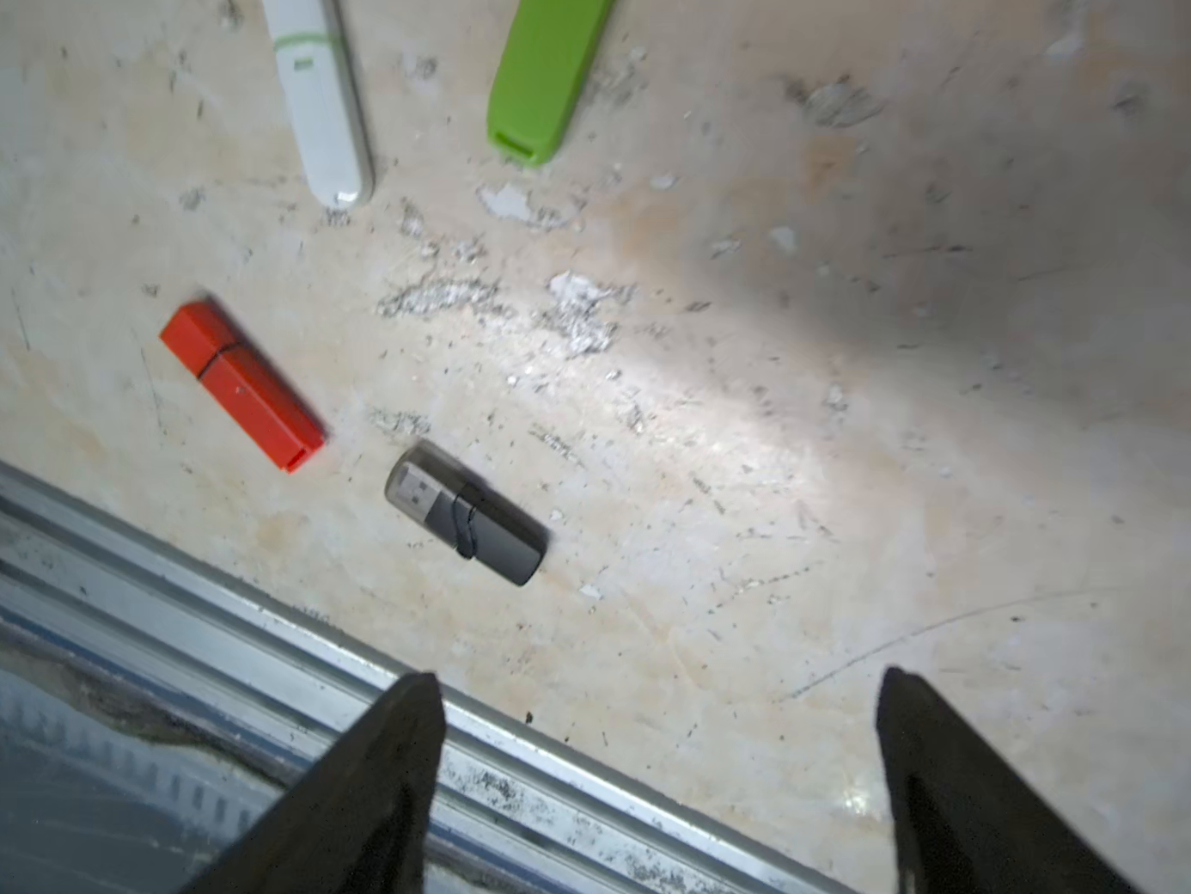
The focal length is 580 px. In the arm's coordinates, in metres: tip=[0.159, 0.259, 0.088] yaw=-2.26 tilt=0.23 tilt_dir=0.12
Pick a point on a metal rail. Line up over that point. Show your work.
Metal rail: at (155, 588)
Spot straight below the gripper: (686, 474)
Offset right in the image ~ -0.208 m
Offset up in the image ~ -0.065 m
Image right, in the arm's axes = (cos(yaw), sin(yaw)) = (cos(-2.26), sin(-2.26)) = (-0.636, -0.772)
Image up, in the arm's axes = (-sin(yaw), cos(yaw)) = (0.772, -0.636)
Move = offset right * image right + offset up * image up = -0.208 * (-0.636, -0.772) + (-0.065) * (0.772, -0.636) = (0.082, 0.202) m
Target = tip + move = (0.159, 0.259) + (0.082, 0.202) = (0.241, 0.461) m
Distance to move = sqrt(0.082**2 + 0.202**2) = 0.218 m
Already lined up (within 0.02 m)? 0.218 >= 0.02, so no
